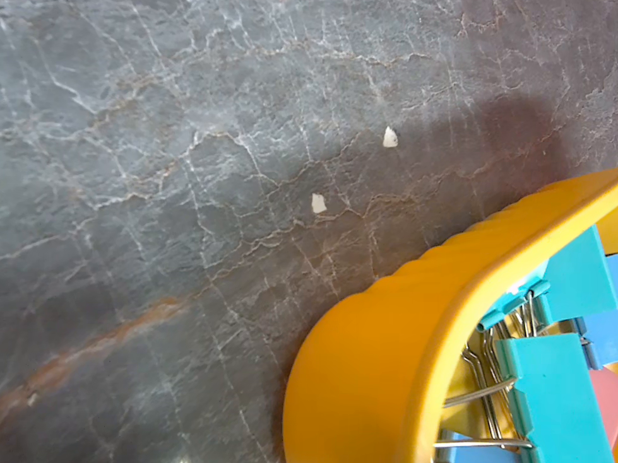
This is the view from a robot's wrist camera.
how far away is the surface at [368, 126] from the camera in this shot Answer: 0.181 meters
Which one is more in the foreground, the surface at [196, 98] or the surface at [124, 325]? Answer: the surface at [124, 325]
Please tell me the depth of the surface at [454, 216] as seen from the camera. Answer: 0.211 meters
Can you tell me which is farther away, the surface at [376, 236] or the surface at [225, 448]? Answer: the surface at [376, 236]
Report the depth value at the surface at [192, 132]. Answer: 0.132 meters
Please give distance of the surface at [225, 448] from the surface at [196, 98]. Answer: 0.104 meters
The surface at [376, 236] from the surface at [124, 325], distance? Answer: 0.104 meters
